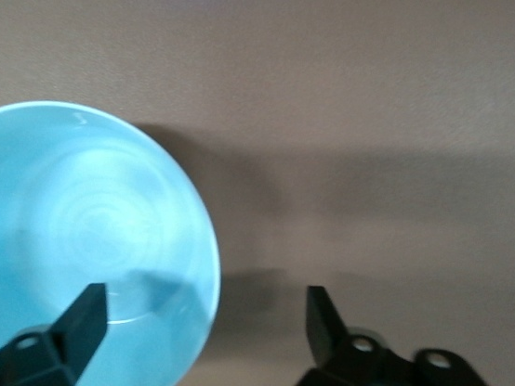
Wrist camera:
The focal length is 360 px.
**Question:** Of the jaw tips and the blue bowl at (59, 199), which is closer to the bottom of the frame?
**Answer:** the jaw tips

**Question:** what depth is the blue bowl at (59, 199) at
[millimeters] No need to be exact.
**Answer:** around 163 millimeters

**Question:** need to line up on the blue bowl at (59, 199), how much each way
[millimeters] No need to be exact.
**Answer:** left: 69 millimeters; up: 43 millimeters

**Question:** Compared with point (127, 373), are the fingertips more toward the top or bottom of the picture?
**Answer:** top

